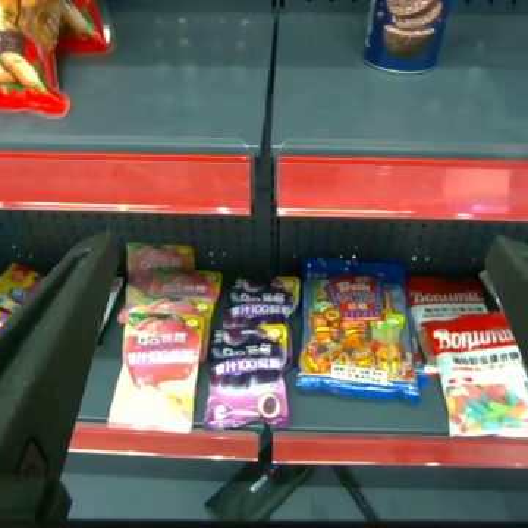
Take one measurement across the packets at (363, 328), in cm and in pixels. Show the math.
True size ≈ 15.1 cm
Endpoints: (302, 326), (410, 331)
Size in pixels = √((410 − 302)² + (331 − 326)²) = 108 px
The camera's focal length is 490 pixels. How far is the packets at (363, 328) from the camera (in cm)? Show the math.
Depth = focal length × true size / size in pixels = 490 × 15.1 / 108 = 68.5 cm
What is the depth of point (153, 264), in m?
0.78
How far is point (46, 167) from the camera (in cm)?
33.2
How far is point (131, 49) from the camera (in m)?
0.46
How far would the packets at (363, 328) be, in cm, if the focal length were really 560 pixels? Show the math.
Depth = focal length × true size / size in pixels = 560 × 15.1 / 108 = 78.3 cm
